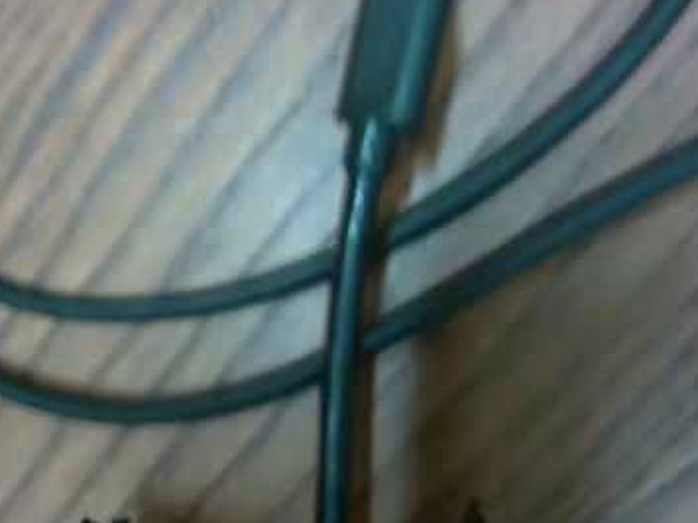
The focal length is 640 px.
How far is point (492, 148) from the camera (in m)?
0.094
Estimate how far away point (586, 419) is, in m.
0.093
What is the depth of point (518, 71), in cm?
9.4
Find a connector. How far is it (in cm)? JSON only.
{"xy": [404, 8], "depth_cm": 8.0}
